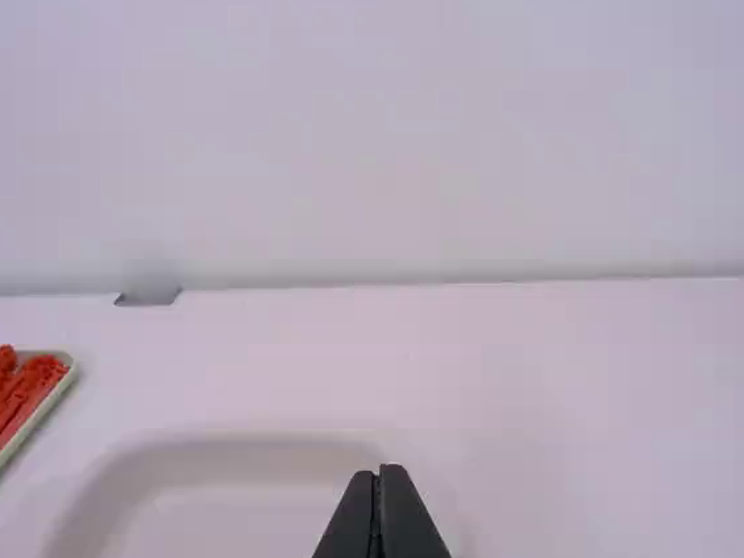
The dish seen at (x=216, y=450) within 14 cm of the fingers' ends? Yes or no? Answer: no
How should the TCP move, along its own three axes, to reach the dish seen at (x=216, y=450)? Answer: 10.5 cm left, 15.4 cm down, 18.7 cm forward
